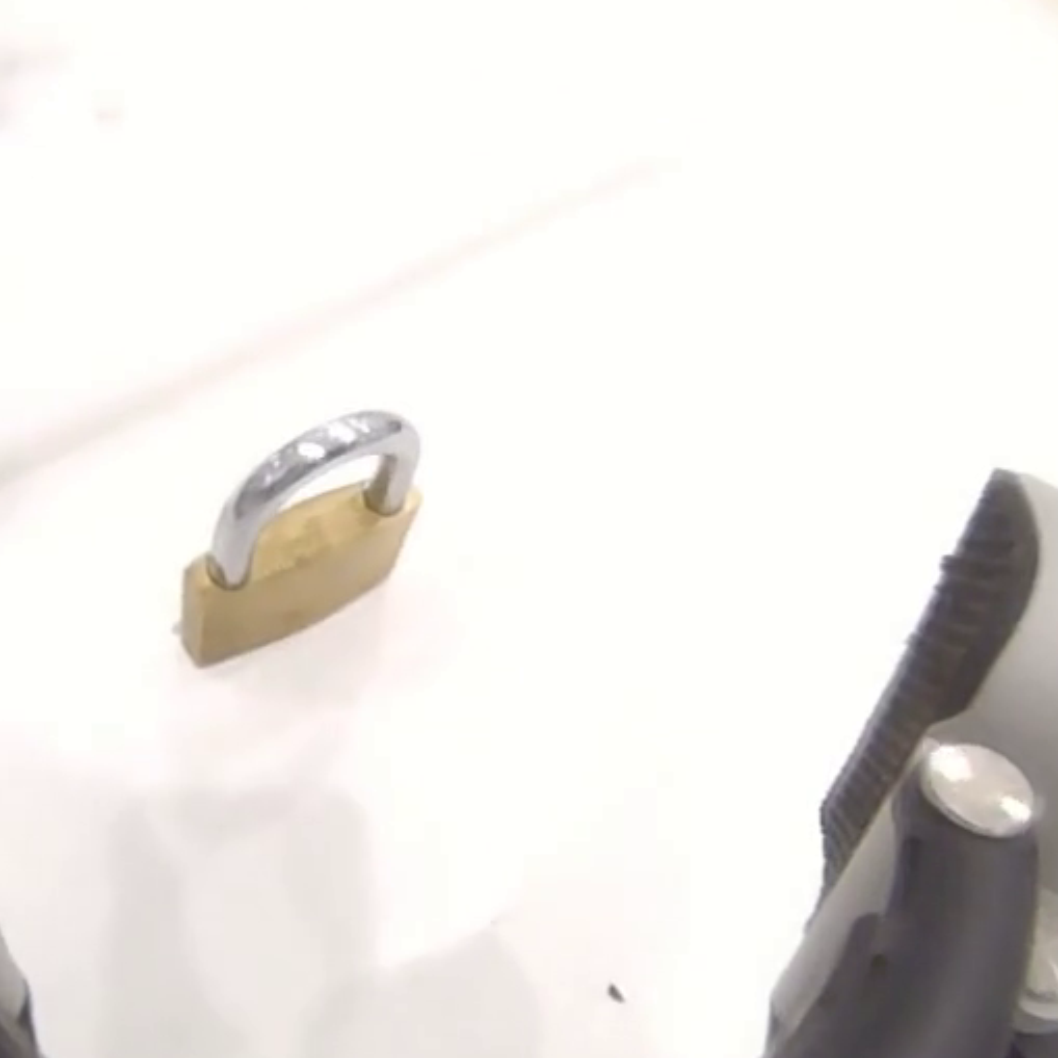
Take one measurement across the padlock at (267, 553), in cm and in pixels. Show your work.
Physical span ≈ 5.0 cm
Edge pixels: (180, 607), (418, 461)
Span in pixels = √((418 − 180)² + (607 − 461)²) = 279 px
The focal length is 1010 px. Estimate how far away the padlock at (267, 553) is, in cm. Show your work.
Depth = focal length × physical span ÷ span in pixels = 1010 × 5.0 ÷ 279 = 18.1 cm
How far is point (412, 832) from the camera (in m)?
0.189
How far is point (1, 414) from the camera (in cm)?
20.6
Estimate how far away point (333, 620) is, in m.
0.204
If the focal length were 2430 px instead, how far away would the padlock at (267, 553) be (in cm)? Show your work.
Depth = focal length × physical span ÷ span in pixels = 2430 × 5.0 ÷ 279 = 43.5 cm
